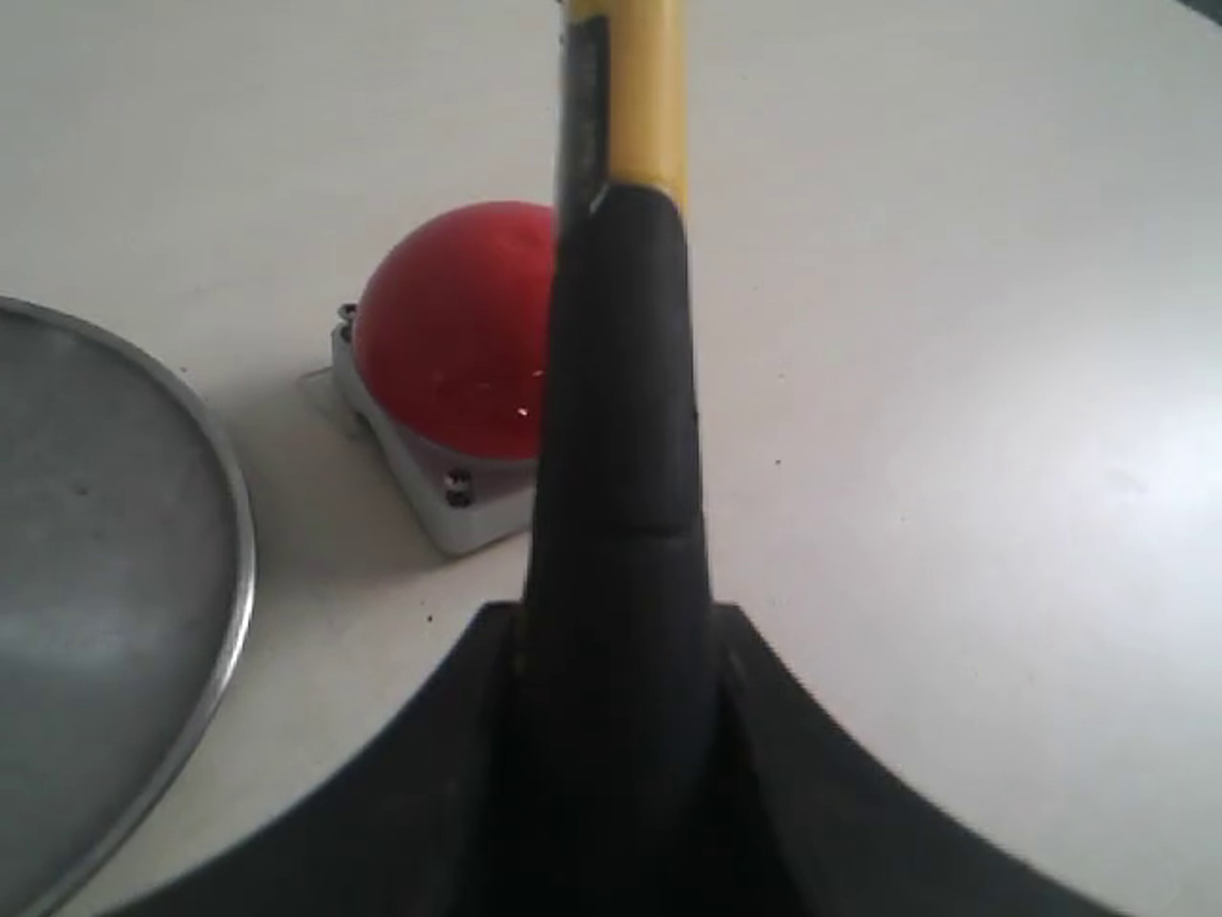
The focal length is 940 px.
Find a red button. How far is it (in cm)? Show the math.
Pixel: (453, 331)
Edge pixels: (425, 528), (450, 211)
Span in the image = √((450 − 425)² + (528 − 211)²) = 318 px
Physical span ≈ 9.1 cm
Distance from the camera = focal length × physical span / span in the image = 940 × 9.1 / 318 = 26.9 cm
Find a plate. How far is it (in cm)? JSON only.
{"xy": [115, 554], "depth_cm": 25.1}
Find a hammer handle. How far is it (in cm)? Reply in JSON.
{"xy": [621, 365], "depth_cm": 9.4}
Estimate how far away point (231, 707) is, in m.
0.236
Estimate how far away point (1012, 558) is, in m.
0.317
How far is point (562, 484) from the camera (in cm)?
9.1
